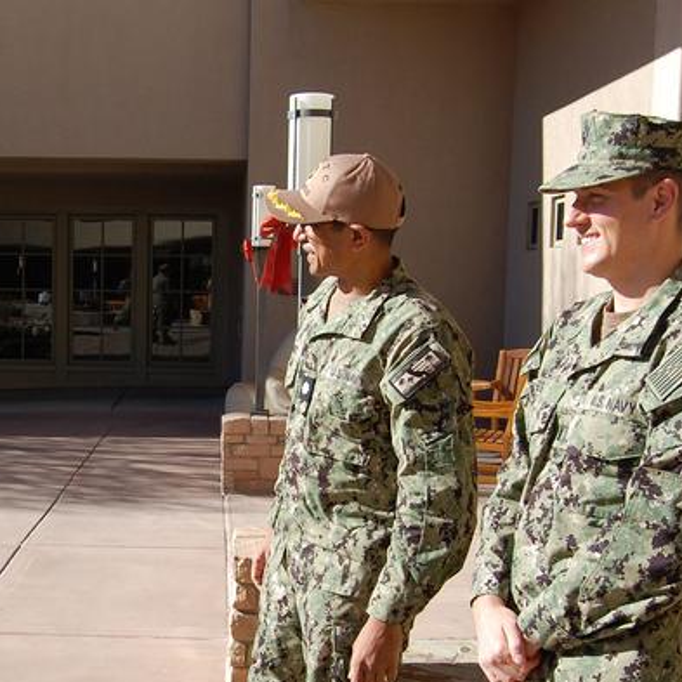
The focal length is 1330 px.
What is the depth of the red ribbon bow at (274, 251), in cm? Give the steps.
Edges: (270, 216), (270, 292)
Real span ≈ 22.4 cm
Apparent span = 292 - 216 = 76 px
Depth = focal length × real span / apparent span = 1330 × 22.4 / 76 = 392.0 cm
